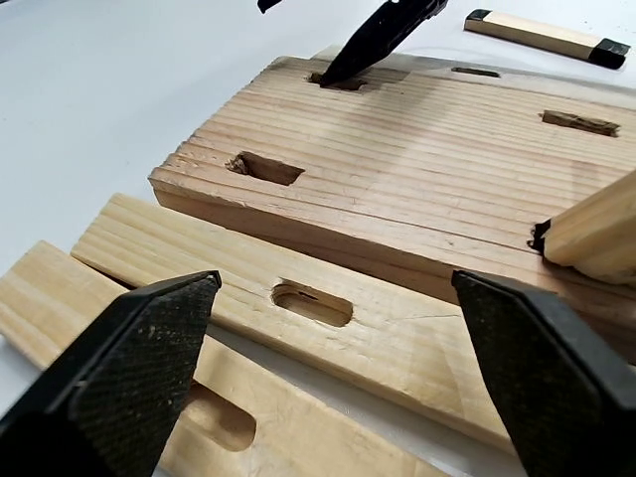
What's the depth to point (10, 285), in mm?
roughly 121 millimeters
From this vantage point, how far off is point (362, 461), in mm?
roughly 83 millimeters
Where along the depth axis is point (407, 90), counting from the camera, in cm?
roughly 18.6 centimeters
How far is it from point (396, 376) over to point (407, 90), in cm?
roughly 17.0 centimeters
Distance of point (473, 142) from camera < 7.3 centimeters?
nope
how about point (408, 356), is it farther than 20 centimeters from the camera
nope
